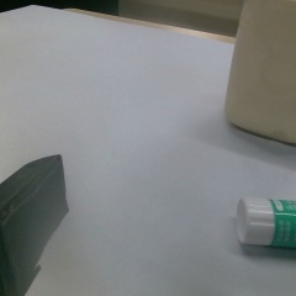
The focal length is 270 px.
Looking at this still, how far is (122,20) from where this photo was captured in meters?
0.592

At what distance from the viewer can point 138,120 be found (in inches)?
9.83

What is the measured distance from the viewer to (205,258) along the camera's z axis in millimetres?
144

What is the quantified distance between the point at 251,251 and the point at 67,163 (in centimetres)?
14.0

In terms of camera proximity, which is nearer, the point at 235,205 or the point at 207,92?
the point at 235,205

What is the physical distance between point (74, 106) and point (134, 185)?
4.85 inches

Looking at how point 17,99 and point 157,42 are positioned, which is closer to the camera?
point 17,99

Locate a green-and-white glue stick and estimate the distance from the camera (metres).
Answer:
(272,225), 0.134 metres

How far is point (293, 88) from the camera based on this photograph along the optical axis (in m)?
0.188

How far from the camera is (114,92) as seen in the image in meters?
0.292

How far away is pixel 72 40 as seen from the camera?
427 millimetres

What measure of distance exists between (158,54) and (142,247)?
290 mm

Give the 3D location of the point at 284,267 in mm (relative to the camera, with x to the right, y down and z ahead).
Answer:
(73, 63, 138)

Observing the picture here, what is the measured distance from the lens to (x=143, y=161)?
0.673ft

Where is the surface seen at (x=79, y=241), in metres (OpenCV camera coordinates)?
(-0.039, 0.053, 0.155)

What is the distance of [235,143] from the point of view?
0.220m

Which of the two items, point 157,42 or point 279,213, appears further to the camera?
point 157,42

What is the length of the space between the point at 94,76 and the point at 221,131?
17.0 cm
